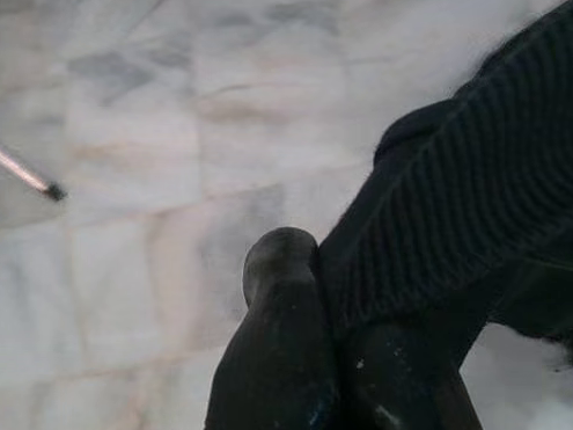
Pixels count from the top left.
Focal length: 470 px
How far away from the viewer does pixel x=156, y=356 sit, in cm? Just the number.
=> 73
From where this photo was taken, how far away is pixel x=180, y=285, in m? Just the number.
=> 0.75
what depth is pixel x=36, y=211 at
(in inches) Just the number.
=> 33
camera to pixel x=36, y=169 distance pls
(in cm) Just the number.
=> 80
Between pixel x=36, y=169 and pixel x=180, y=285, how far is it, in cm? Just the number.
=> 33
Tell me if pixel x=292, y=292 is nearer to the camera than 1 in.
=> no
